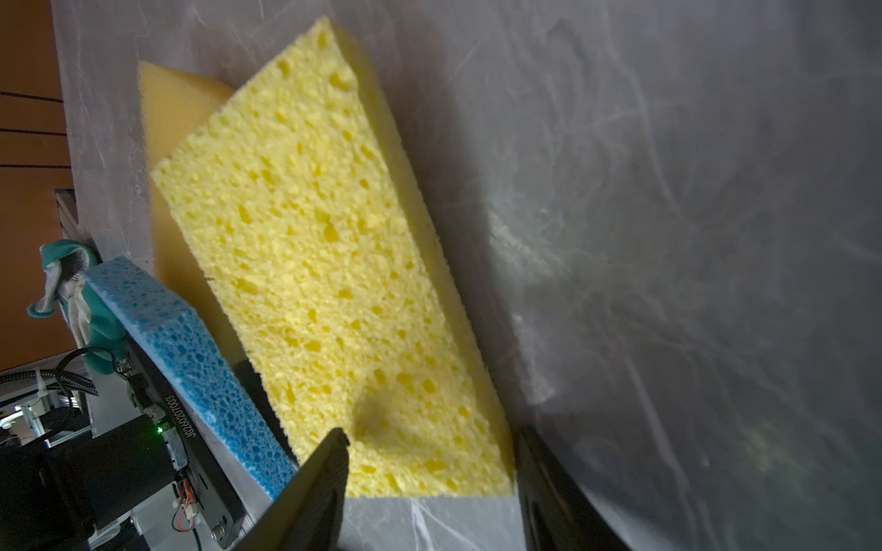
[INFO] left or right the small yellow sponge at 289,188: Left.
[INFO] fingertip plane to the small yellow sponge at 289,188: 17 mm.
